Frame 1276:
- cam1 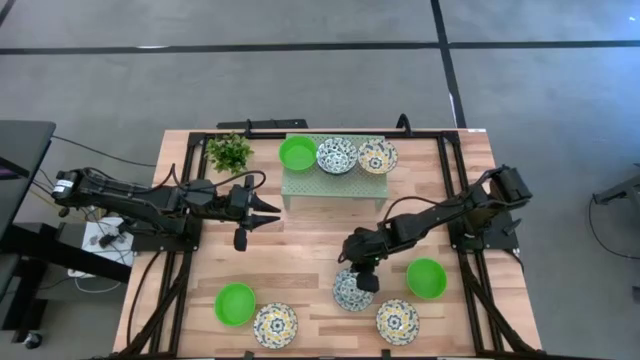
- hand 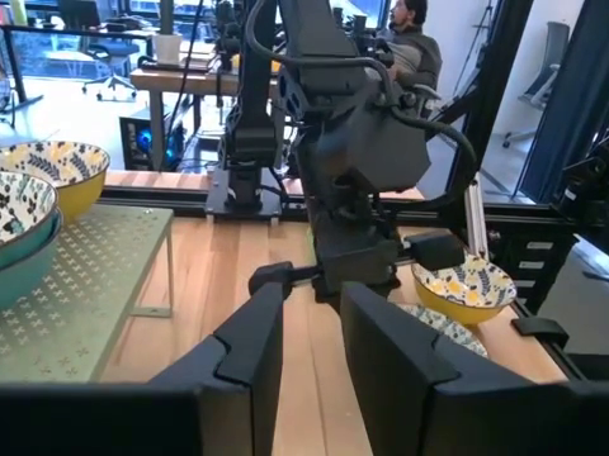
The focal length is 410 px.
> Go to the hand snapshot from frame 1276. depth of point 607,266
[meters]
2.441 m
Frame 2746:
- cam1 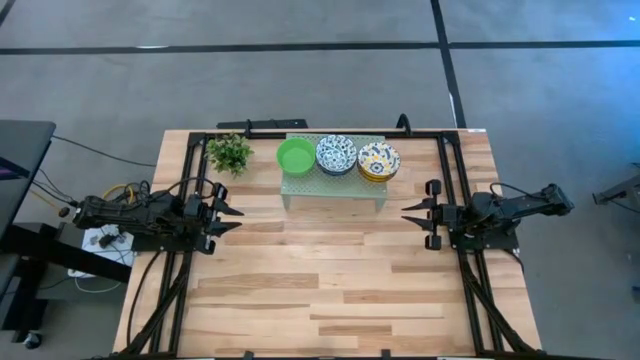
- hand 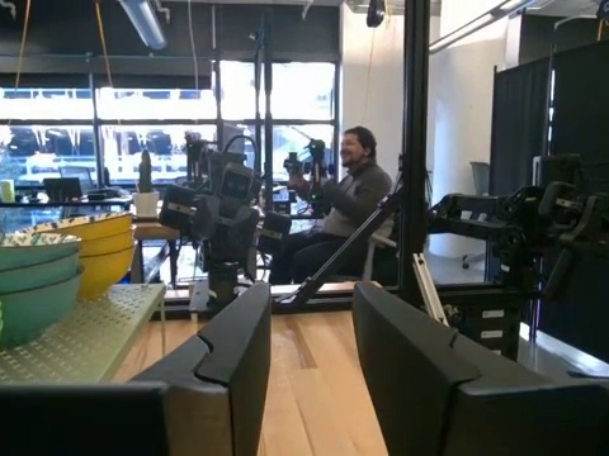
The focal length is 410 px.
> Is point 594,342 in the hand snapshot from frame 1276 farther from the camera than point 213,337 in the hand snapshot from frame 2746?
yes
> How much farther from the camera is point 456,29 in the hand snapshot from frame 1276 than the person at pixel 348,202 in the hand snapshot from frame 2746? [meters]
0.710 m
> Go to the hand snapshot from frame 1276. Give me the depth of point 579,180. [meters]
0.744 m
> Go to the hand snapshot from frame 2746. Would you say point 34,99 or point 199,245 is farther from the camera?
point 34,99
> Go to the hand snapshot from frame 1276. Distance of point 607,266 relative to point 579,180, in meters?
2.127 m
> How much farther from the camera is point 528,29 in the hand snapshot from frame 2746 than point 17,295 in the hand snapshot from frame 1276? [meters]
3.413 m
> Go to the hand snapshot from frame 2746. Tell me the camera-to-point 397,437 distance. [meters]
0.080 m
